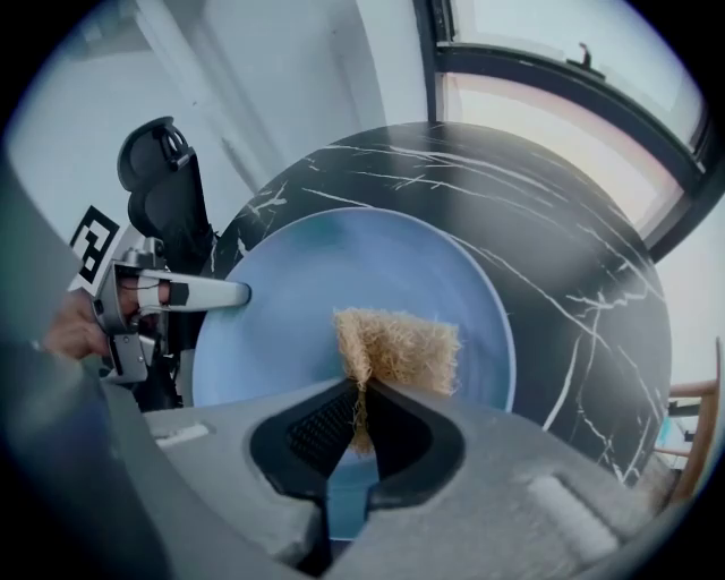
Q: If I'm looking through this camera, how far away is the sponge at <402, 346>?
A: 9.9 centimetres
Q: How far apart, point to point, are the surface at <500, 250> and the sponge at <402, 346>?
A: 13.1 centimetres
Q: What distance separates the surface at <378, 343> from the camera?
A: 10.3 centimetres
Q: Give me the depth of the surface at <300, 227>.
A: 15.7 centimetres
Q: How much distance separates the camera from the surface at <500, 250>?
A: 13.4 centimetres
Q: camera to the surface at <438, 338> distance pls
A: 9.7 centimetres
